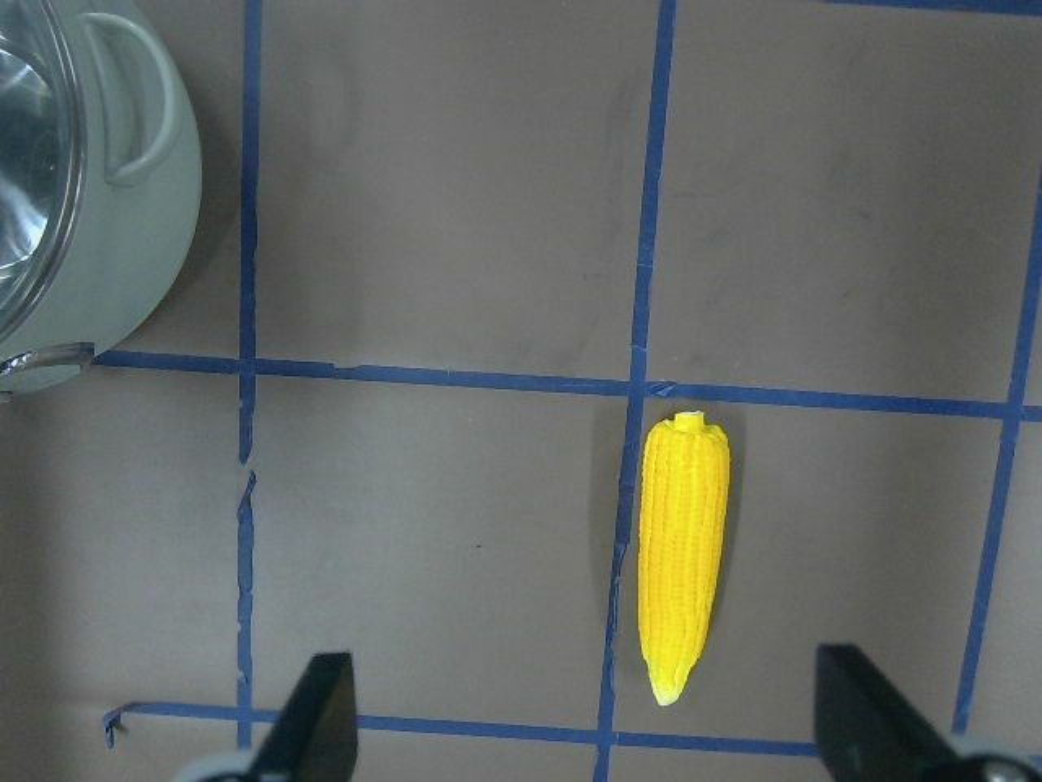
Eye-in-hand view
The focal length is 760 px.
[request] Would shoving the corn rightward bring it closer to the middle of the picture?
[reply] No.
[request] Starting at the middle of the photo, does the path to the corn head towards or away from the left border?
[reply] Away from.
